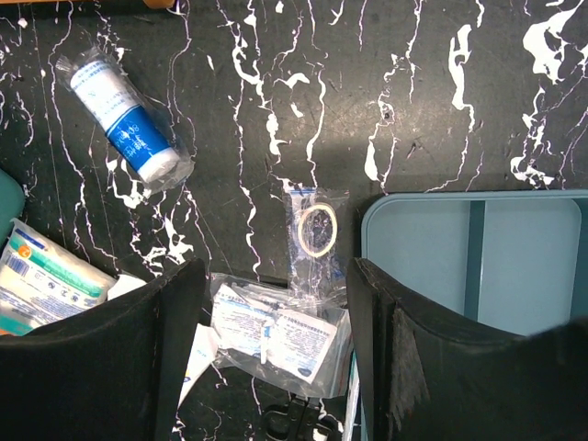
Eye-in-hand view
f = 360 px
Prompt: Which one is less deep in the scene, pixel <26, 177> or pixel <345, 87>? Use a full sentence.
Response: Checking pixel <26, 177> against pixel <345, 87>, the one with less depth is pixel <345, 87>.

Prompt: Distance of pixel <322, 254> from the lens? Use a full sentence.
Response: Looking through the camera, pixel <322, 254> is about 26 cm away.

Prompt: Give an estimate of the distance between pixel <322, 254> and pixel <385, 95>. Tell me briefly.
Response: Straight-line distance, pixel <322, 254> to pixel <385, 95>: 12 cm.

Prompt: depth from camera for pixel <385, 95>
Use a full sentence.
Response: Measured from the camera, pixel <385, 95> is 24 cm away.

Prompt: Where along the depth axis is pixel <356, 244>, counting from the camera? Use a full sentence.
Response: Looking through the camera, pixel <356, 244> is about 27 cm away.

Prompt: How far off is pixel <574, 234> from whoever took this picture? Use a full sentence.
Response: The estimated depth of pixel <574, 234> from the camera is 25 cm.

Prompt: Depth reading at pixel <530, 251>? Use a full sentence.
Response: By my estimate, pixel <530, 251> is 25 cm from the camera.

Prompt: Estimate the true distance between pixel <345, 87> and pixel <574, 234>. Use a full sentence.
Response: The actual distance between pixel <345, 87> and pixel <574, 234> is close to 19 cm.

